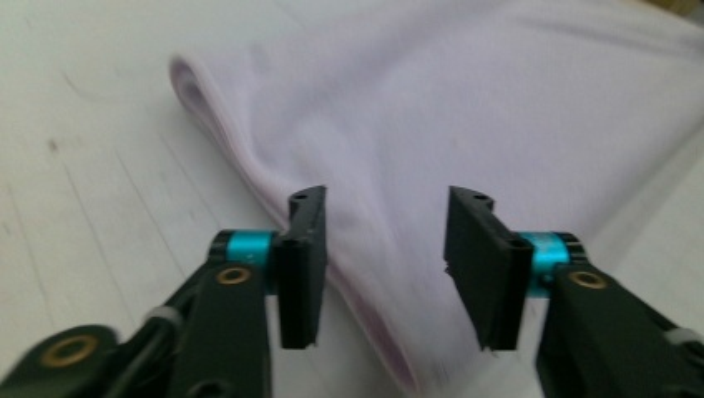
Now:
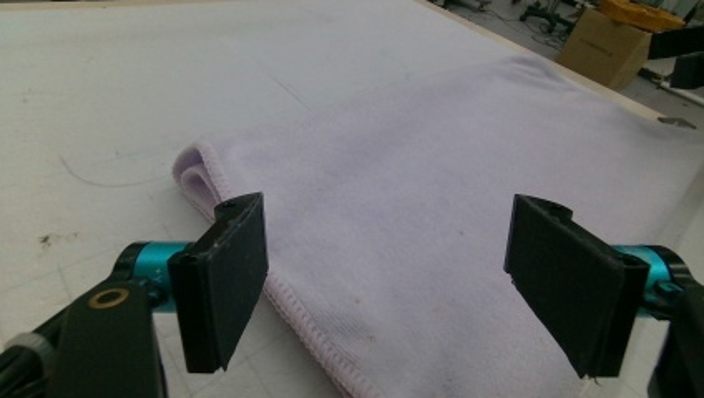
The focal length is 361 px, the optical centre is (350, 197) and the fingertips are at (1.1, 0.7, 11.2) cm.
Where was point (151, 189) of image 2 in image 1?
[149, 101]
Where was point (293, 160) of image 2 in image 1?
[285, 79]
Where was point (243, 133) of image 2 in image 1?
[237, 52]
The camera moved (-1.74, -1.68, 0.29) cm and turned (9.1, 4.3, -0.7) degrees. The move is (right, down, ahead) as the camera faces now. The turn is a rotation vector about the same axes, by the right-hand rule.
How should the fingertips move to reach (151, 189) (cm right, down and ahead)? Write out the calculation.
Match in image 1: (149, 101)
Lens distortion: small
With the camera's turn undone = (149, 101) rotated by (-9.1, -4.3, 0.7) degrees = (120, 155)
Parallax in y = 155 − 189 = -34 px
Pixels from centre = 155 − 197 = -42 px
Depth = (focal length × move down − pixels from centre × move ahead) ÷ parallax = (361 × (-1.68) − (-42) × 0.29) ÷ (-34) = (-606.48 − (-12.18)) ÷ (-34) = -594.3 ÷ (-34) = 17.5 cm
Right of the camera = (x − centre x) × depth ÷ focal length = (151 − 350) × 17.5 ÷ 361 = -9.6 cm
Down from the camera = (y − centre y) × depth ÷ focal length = (189 − 197) × 17.5 ÷ 361 = -0.4 cm
From the fingertips = (right, down, depth) − fingertips = (-9.6, -0.4, 17.5) − (1.1, 0.7, 11.2) = (-10.7, -1.1, 6.3) cm
Is that point where the fingertips would close? no
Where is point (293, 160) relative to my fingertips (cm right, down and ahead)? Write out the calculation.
Match in image 1: (285, 79)
Lens distortion: small
With the camera's turn undone = (285, 79) rotated by (-9.1, -4.3, 0.7) degrees = (261, 138)
Parallax in x = 261 − 293 = -32 px
Pixels from centre = 261 − 350 = -89 px
Depth = (focal length × move right − pixels from centre × move ahead) ÷ parallax = (361 × (-1.74) − (-89) × 0.29) ÷ (-32) = (-628.14 − (-25.81)) ÷ (-32) = -602.33 ÷ (-32) = 18.8 cm
Right of the camera = (x − centre x) × depth ÷ focal length = (293 − 350) × 18.8 ÷ 361 = -3.0 cm
Down from the camera = (y − centre y) × depth ÷ focal length = (160 − 197) × 18.8 ÷ 361 = -1.9 cm
From the fingertips = (right, down, depth) − fingertips = (-3.0, -1.9, 18.8) − (1.1, 0.7, 11.2) = (-4.1, -2.6, 7.6) cm
Is that point where the fingertips would close? no
